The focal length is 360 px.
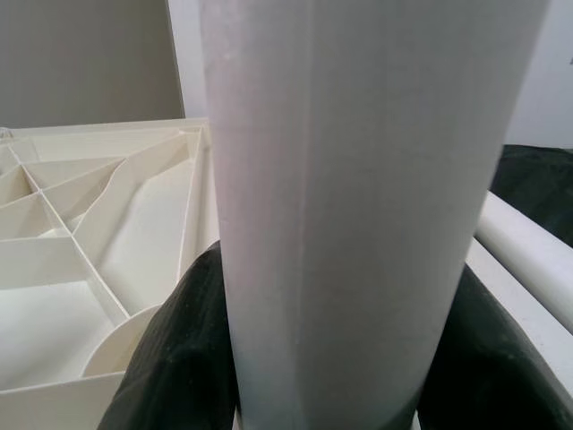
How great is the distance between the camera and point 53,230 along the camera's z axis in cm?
24.0

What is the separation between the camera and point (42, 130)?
38.9 centimetres

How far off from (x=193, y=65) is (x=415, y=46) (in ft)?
1.539

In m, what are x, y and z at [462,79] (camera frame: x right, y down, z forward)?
(0.022, -0.016, 0.044)

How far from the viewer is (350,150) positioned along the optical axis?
0.047 meters

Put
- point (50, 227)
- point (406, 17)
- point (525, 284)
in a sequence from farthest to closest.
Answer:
point (50, 227) > point (525, 284) > point (406, 17)

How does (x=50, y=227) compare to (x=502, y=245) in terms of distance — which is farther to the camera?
(x=50, y=227)

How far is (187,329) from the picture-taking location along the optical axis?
0.057 metres

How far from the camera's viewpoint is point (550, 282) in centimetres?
14.2

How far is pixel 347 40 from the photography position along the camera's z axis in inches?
1.63

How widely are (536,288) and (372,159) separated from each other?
0.139m

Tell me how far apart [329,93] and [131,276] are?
17.7cm

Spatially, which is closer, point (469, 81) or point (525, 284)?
point (469, 81)

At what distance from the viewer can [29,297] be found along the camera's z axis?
0.587 feet

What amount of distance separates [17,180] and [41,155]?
9.4 centimetres

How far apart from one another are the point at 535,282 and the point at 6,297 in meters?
0.244

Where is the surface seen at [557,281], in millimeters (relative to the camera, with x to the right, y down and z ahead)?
(108, 28, 142)

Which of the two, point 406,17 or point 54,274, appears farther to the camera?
point 54,274

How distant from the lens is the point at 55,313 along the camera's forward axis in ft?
0.557

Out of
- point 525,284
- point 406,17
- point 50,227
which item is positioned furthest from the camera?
point 50,227

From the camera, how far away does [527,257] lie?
0.157 meters

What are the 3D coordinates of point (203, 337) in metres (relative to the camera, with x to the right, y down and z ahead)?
(-0.013, 0.020, 0.057)

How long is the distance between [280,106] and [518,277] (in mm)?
154
